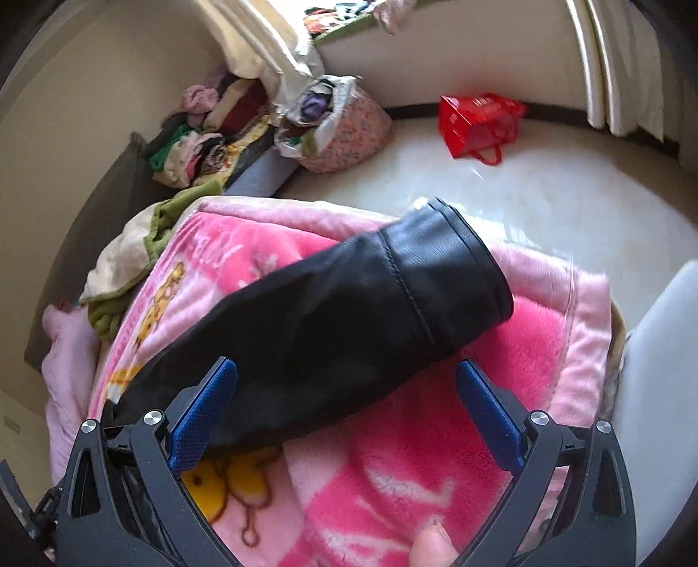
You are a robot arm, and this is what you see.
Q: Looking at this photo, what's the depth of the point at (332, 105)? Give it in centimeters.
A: approximately 107.6 cm
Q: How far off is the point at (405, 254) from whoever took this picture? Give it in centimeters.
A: approximately 11.1 cm
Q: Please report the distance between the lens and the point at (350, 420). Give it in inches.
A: approximately 5.3 in
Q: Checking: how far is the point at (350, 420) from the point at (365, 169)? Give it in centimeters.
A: approximately 125.1 cm
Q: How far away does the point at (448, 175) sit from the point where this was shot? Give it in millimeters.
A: approximately 915 mm
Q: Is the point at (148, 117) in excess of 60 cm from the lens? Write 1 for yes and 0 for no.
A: 1
